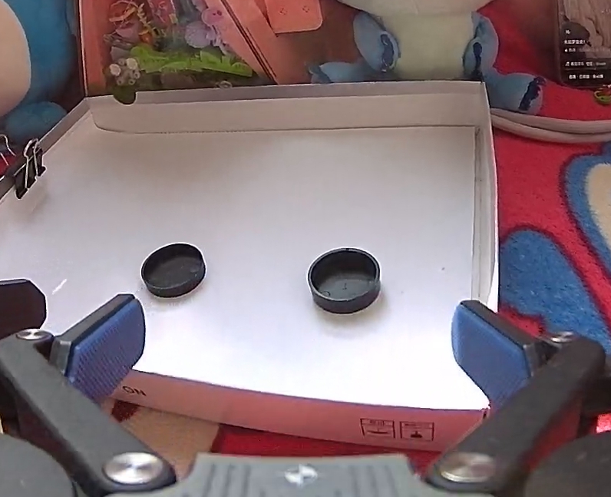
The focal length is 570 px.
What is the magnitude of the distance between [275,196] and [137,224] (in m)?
0.086

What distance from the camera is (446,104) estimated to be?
1.149 ft

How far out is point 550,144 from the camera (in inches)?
13.13

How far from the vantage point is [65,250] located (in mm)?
329

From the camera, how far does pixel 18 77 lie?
1.320 ft

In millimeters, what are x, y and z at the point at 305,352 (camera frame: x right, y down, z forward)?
(0, 47, 254)

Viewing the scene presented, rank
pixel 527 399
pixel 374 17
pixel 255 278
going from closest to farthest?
pixel 527 399 < pixel 255 278 < pixel 374 17

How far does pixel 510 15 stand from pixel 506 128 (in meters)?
0.110

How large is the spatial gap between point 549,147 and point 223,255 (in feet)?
0.685

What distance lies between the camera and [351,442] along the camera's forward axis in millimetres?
214

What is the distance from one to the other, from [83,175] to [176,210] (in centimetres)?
9.8

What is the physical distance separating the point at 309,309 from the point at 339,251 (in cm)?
3.3

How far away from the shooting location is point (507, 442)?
0.065m

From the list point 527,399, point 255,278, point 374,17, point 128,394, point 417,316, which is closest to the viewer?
point 527,399

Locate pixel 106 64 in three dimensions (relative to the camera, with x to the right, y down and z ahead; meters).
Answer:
(-0.161, -0.143, 0.422)

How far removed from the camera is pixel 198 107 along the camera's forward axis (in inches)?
15.66

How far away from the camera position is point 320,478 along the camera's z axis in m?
0.059

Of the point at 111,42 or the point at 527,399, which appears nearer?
the point at 527,399

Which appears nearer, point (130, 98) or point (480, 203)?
point (480, 203)

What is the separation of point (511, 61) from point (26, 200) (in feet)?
1.218

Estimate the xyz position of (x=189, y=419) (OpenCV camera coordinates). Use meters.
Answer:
(-0.049, 0.075, 0.236)

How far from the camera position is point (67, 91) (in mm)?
449

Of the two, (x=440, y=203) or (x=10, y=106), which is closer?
(x=440, y=203)
